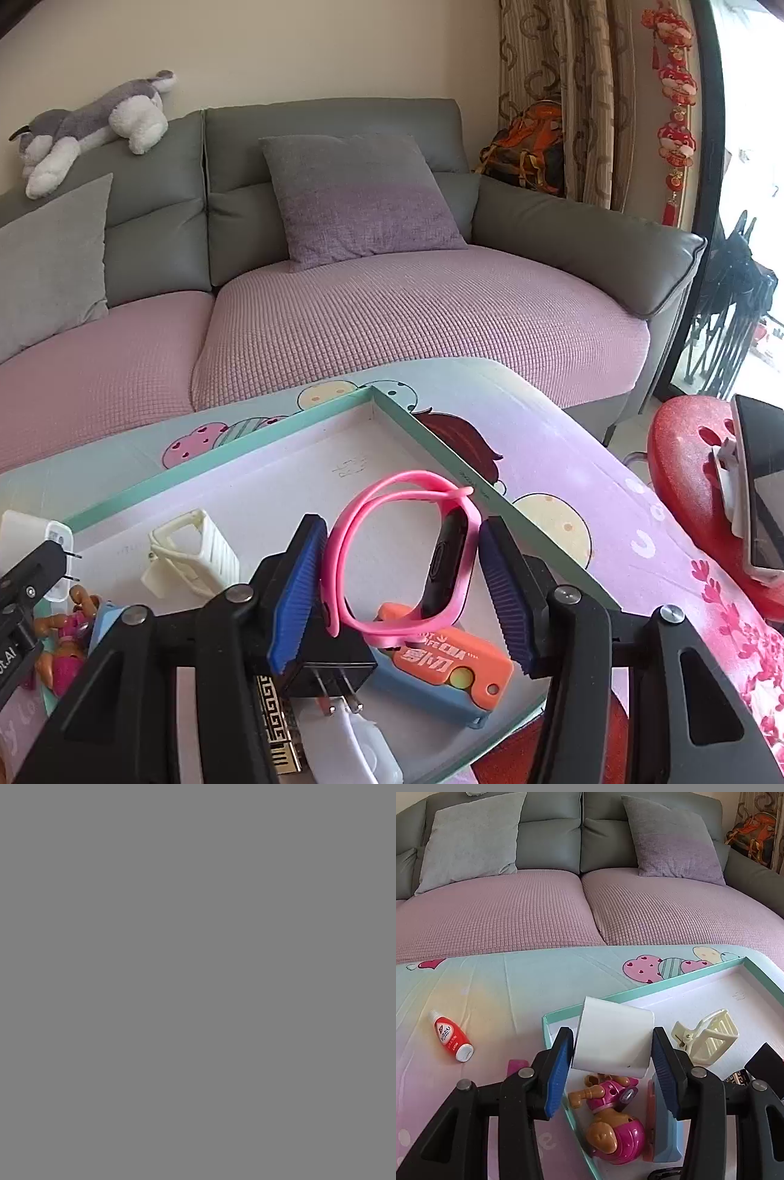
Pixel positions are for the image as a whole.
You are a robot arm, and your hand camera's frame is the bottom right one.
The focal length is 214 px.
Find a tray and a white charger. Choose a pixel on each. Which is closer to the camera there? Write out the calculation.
Tray: pixel (732, 994), depth ≈ 25.1 cm
White charger: pixel (614, 1039), depth ≈ 11.0 cm
Comparison: 11.0 < 25.1
Closer to the camera: white charger
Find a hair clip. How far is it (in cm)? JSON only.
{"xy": [706, 1037], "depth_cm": 15.3}
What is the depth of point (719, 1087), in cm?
6.4
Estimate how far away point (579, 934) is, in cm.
37.7
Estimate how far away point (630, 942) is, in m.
0.392
